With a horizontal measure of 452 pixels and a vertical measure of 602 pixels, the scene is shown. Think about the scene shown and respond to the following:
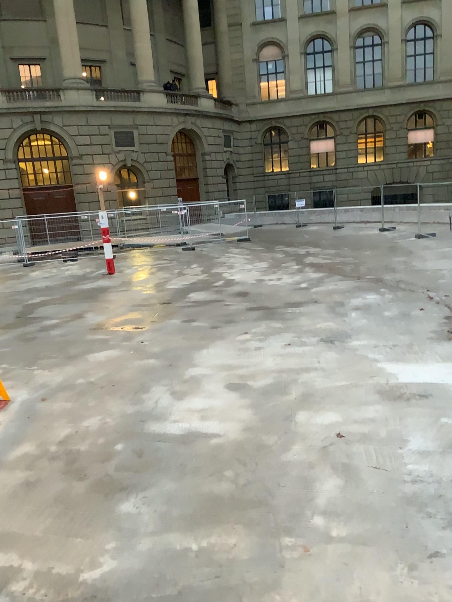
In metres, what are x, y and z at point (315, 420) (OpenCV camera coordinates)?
(0.82, 1.14, 4.50)

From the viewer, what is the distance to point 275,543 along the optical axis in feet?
10.2

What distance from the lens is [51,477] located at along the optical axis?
4.03 m

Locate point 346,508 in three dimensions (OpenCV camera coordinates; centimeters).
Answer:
(81, 144, 336)

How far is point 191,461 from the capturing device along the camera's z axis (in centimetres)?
408

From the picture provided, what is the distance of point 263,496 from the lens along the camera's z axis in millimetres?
3576

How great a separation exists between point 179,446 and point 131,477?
0.52m

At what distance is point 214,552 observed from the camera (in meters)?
3.09

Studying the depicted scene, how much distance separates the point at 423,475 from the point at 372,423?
79 cm

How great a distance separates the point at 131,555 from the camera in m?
3.12

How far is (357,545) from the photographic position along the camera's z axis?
3.02 metres

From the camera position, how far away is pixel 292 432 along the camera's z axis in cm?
435

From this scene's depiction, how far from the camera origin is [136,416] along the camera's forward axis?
16.1 feet

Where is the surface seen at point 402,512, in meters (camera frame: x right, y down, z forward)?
(1.16, 1.43, 3.27)
